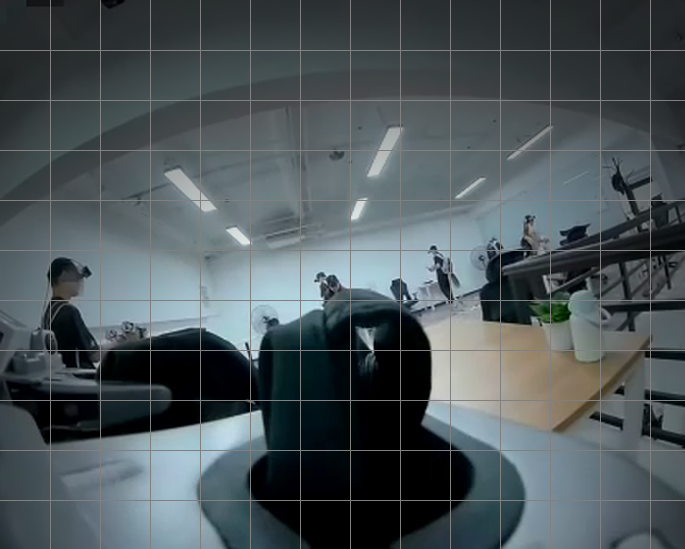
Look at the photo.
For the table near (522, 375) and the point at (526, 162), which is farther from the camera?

Looking at the table near (522, 375) and the point at (526, 162), the one further back is the point at (526, 162).

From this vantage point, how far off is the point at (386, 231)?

From where the picture was taken, the point at (386, 231) is about 6.13 m away.

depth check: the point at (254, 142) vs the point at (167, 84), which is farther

Depth comparison of the point at (254, 142) and the point at (167, 84): the farther is the point at (254, 142).

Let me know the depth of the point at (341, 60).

The depth at the point at (341, 60) is 1.05 m.

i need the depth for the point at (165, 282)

From where the picture was taken, the point at (165, 282) is about 4.45 m away.

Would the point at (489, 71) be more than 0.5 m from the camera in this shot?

Yes

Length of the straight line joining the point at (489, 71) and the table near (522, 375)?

distance from the point at (489, 71) to the table near (522, 375) is roughly 1.77 m

